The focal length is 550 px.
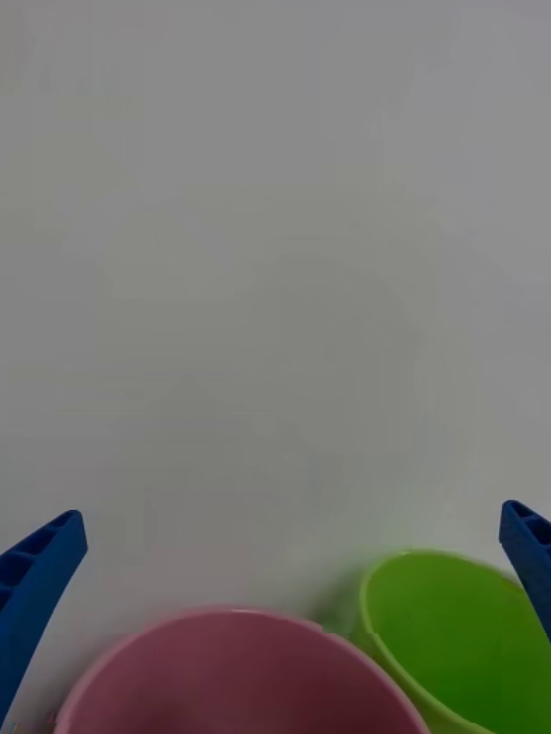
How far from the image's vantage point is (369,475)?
35.6cm

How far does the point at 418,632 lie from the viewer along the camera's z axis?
413mm

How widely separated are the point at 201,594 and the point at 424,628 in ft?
0.657

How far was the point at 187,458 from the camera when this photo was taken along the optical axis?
0.893ft

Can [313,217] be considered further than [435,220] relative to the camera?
No

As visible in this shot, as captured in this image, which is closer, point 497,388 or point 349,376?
point 349,376

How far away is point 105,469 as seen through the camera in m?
0.250

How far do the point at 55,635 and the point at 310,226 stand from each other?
0.765 ft

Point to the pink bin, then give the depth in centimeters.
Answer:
[244, 715], 31.2 centimeters

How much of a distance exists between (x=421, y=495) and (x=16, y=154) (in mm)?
327

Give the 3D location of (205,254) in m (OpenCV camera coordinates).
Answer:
(-0.031, -0.050, 0.248)

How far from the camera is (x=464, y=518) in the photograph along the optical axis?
17.31 inches

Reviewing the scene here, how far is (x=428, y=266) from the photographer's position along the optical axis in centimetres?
32.6

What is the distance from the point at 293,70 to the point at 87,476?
212 mm

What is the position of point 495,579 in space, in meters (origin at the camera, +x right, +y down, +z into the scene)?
(0.162, 0.157, 0.397)

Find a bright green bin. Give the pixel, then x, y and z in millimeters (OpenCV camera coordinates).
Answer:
(475, 659), at (151, 221, 406)

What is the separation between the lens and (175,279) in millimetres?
242

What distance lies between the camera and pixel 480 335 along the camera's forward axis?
37.3 centimetres

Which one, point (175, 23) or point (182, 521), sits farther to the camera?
point (182, 521)
